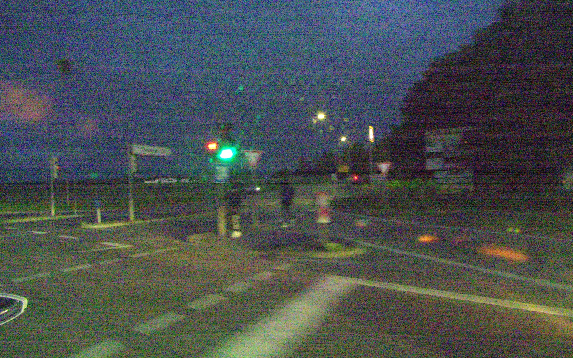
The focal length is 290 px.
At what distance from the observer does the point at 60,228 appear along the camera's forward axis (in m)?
12.8

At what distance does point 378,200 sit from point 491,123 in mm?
8498

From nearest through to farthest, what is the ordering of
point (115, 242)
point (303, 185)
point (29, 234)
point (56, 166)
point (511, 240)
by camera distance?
point (511, 240) → point (115, 242) → point (29, 234) → point (56, 166) → point (303, 185)

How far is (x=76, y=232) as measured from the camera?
11208 millimetres

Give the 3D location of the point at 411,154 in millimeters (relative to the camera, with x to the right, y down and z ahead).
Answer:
(12718, -2892, 29766)

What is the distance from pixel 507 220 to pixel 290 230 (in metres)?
8.41

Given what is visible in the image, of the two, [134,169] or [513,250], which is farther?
[134,169]

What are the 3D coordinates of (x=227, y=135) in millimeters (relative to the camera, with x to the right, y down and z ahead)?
(-1886, -1503, 9350)

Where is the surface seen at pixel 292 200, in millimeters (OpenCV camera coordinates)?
(228, 598, 11824)

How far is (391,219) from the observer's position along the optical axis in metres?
13.8

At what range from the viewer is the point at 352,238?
876 centimetres

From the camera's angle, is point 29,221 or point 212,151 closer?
point 212,151

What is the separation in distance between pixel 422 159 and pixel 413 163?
143cm

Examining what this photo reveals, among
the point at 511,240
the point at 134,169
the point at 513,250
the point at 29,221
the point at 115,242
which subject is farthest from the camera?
the point at 29,221

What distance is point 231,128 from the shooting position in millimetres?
9347

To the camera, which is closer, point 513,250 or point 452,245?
point 513,250

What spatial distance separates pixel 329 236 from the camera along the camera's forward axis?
8.48 metres

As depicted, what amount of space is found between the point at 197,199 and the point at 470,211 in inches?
1070

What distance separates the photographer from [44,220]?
16.7m

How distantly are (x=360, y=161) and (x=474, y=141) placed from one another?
31143 mm

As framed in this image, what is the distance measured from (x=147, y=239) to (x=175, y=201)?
2304 centimetres

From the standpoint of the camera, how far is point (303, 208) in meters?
20.2

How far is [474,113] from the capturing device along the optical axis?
2358 centimetres
